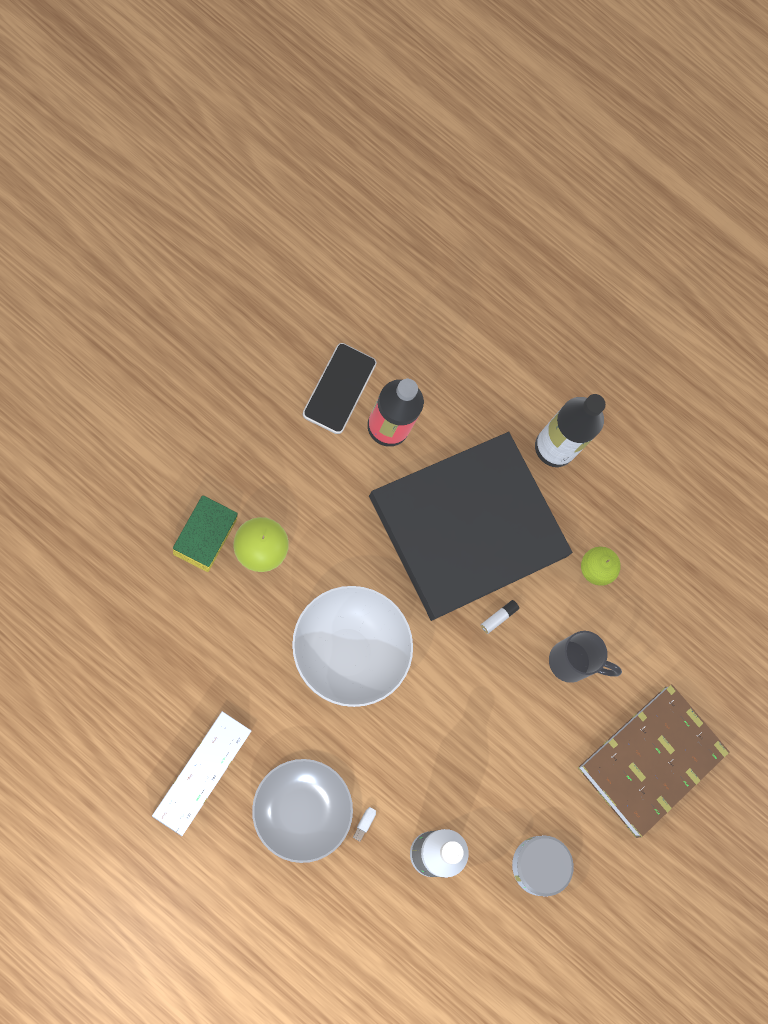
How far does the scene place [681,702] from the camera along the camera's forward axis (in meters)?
1.925

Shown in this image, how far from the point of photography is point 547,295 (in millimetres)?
2108

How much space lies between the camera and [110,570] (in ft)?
6.088

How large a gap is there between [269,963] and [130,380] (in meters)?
0.890

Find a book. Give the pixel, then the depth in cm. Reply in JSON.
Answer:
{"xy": [653, 760], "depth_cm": 189.2}

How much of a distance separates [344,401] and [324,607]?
34.0 centimetres

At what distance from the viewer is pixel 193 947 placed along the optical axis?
173.2 cm

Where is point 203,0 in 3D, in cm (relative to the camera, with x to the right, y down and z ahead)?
(-31.1, -88.2, 215.1)

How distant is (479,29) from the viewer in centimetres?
223.2

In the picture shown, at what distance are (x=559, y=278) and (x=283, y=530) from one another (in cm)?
67.0

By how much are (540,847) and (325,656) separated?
420mm

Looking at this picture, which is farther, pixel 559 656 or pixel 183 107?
pixel 183 107

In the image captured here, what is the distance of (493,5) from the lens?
2.252 meters

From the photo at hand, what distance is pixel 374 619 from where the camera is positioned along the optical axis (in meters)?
1.887

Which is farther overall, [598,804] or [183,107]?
[183,107]

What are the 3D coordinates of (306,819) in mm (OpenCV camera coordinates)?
(-112, 444, 1801)

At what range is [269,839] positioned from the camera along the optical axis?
1.769 meters

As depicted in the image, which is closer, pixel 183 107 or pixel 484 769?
pixel 484 769

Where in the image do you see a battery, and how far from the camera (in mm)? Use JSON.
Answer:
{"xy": [499, 616], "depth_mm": 1920}
